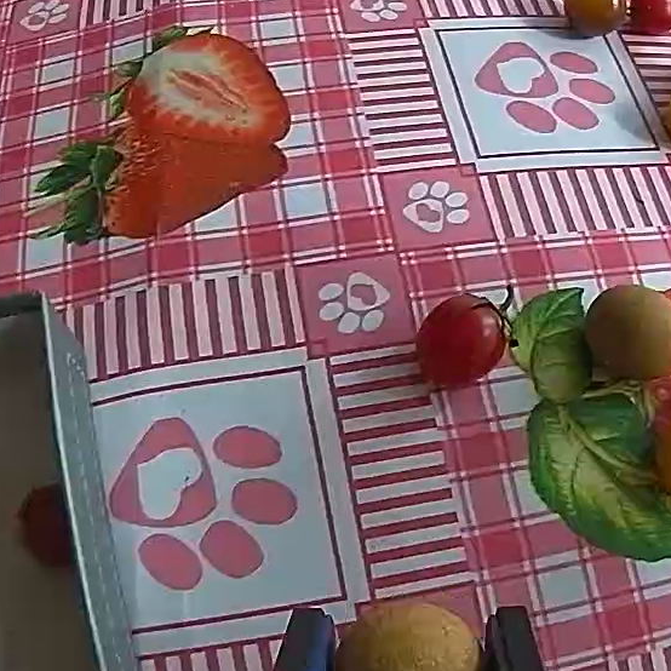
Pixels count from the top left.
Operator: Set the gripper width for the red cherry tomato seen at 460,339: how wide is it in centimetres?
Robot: 2.2
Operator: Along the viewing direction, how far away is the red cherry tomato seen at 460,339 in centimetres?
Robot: 18.4
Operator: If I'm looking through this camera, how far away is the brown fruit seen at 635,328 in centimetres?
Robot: 18.6
